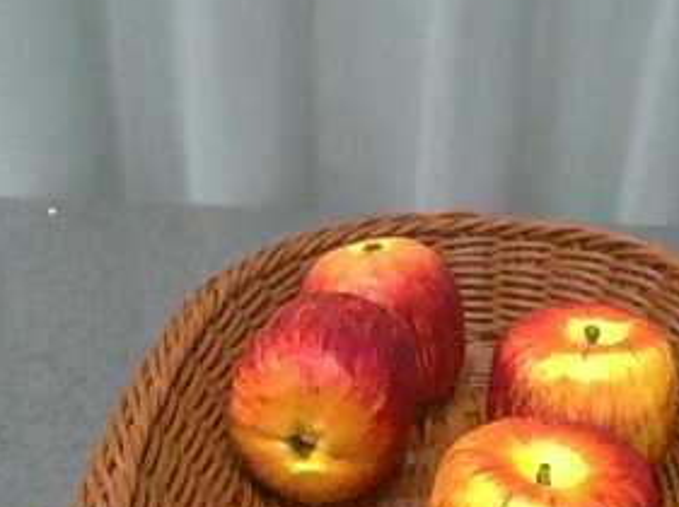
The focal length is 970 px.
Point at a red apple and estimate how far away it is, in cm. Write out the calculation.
Pixel: (395, 271)
Edges: (342, 246), (463, 357)
Size in the image = sqrt((463 - 342)**2 + (357 - 246)**2) = 164 px
Real size ~ 6.7 cm
Depth = focal length * real size / size in the image = 970 * 6.7 / 164 = 39.6 cm
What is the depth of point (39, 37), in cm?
65.4
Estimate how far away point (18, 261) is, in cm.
58.4
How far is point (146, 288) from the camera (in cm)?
55.3
